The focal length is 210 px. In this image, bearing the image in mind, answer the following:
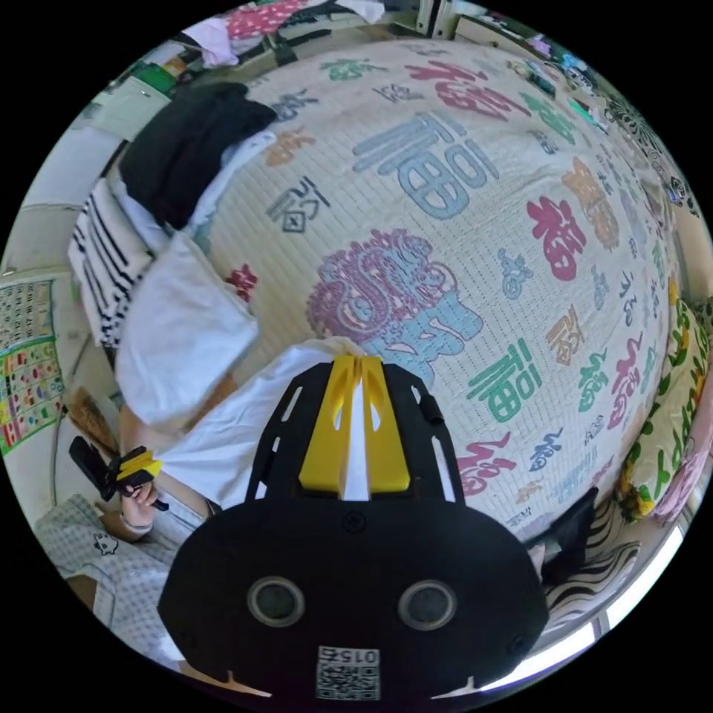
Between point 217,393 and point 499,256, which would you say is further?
point 217,393

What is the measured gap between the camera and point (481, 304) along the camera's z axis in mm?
191

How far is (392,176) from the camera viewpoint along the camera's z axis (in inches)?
6.58

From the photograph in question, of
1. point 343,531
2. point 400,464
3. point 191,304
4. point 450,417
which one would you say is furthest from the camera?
point 450,417

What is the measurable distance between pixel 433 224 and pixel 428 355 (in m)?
0.137

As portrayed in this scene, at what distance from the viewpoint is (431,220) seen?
17.6 cm

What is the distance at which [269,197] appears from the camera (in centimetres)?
18.0

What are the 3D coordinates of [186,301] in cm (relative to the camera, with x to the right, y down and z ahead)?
(-17.2, -6.3, 16.9)

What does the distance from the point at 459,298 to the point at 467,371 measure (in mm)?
78

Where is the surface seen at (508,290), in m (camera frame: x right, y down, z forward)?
(0.169, -0.078, 0.184)

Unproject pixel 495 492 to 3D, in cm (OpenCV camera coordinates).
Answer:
(21.9, 20.1, 24.0)

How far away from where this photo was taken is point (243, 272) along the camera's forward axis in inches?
8.03

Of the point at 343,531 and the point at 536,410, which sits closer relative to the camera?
the point at 343,531

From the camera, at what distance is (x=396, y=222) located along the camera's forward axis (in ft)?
0.591

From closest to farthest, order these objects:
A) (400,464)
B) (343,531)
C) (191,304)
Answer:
(343,531), (400,464), (191,304)

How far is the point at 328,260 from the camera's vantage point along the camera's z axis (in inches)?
7.69

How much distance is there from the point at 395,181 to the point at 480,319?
17.2cm

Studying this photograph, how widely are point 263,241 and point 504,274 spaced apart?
0.266 meters

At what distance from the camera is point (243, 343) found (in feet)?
0.728

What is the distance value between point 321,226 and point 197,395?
25.2cm

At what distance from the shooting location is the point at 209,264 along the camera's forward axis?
0.188 metres

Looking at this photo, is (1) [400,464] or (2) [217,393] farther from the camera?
(2) [217,393]

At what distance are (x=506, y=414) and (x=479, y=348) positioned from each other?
0.315 ft
